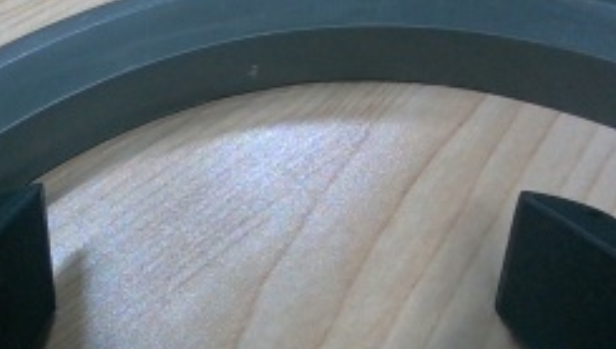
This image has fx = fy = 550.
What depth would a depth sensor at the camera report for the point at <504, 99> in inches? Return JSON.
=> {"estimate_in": 5.2}
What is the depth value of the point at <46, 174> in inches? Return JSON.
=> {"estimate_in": 4.2}
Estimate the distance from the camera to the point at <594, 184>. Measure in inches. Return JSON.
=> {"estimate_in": 4.9}
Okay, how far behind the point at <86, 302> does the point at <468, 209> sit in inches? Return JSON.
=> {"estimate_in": 0.8}
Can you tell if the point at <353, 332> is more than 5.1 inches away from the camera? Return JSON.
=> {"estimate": false}
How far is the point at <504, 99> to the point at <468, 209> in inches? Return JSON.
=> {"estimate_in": 1.2}
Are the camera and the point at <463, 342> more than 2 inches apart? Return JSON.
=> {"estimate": true}
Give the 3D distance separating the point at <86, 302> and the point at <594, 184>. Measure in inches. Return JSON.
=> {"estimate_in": 4.2}
